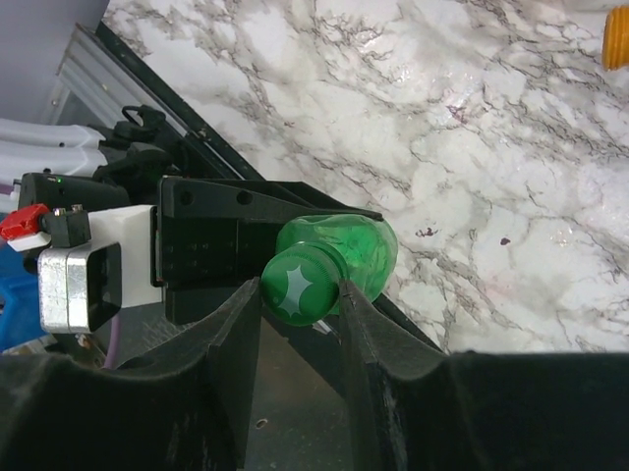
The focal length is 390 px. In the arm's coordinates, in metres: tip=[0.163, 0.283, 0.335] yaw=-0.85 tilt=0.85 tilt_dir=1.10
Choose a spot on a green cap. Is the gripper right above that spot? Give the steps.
Green cap: at (300, 280)
Spot straight below the gripper: (302, 288)
Offset right in the picture ≈ 0.002 m
Offset up in the picture ≈ 0.005 m
Picture right, in the arm's axes = (cos(yaw), sin(yaw)) = (cos(-0.85), sin(-0.85)) = (0.660, -0.751)
Picture up, in the arm's axes = (-sin(yaw), cos(yaw)) = (0.751, 0.660)
Move = offset right * picture right + offset up * picture up = 0.002 * (0.660, -0.751) + 0.005 * (0.751, 0.660) = (0.005, 0.002) m
Target = tip + move = (0.163, 0.283) + (0.005, 0.002) = (0.168, 0.285) m
Length of the move = sqrt(0.005^2 + 0.002^2) = 0.005 m
Lined up (within 0.02 m)? 0.005 < 0.02, so yes
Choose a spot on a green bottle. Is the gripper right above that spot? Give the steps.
Green bottle: at (324, 250)
Spot straight below the gripper: (302, 288)
Offset right in the picture ≈ 0.004 m
Offset up in the picture ≈ 0.014 m
Picture right, in the arm's axes = (cos(yaw), sin(yaw)) = (cos(-0.85), sin(-0.85)) = (0.660, -0.751)
Picture up, in the arm's axes = (-sin(yaw), cos(yaw)) = (0.751, 0.660)
Move = offset right * picture right + offset up * picture up = 0.004 * (0.660, -0.751) + 0.014 * (0.751, 0.660) = (0.013, 0.006) m
Target = tip + move = (0.163, 0.283) + (0.013, 0.006) = (0.176, 0.289) m
Length of the move = sqrt(0.013^2 + 0.006^2) = 0.014 m
Lined up (within 0.02 m)? 0.014 < 0.02, so yes
